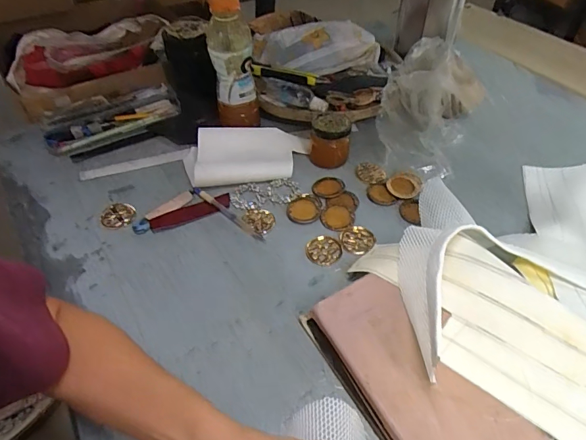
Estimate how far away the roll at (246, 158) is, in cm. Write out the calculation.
Opposite edges: (189, 153), (307, 153)
Actual size across the line of sight ≈ 18.0 cm
Size in the image = 307 - 189 = 118 px
Focal length ≈ 420 px
Distance from the camera = focal length · actual size / size in the image = 420 · 18.0 / 118 = 64.1 cm
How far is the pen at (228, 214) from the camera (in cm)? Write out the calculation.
Opposite edges: (194, 188), (263, 240)
Actual size across the line of sight ≈ 12.0 cm
Size in the image = √((263 - 194)² + (240 - 188)²) = 86 px
Distance from the camera = focal length · actual size / size in the image = 420 · 12.0 / 86 = 58.6 cm
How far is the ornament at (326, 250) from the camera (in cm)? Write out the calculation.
Opposite edges: (305, 250), (342, 250)
Actual size across the line of sight ≈ 4.9 cm
Size in the image = 342 - 305 = 37 px
Distance from the camera = focal length · actual size / size in the image = 420 · 4.9 / 37 = 55.6 cm
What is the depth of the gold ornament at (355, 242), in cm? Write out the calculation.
Opposite edges: (339, 240), (376, 240)
Actual size across the line of sight ≈ 4.8 cm
Size in the image = 376 - 339 = 37 px
Distance from the camera = focal length · actual size / size in the image = 420 · 4.8 / 37 = 54.5 cm
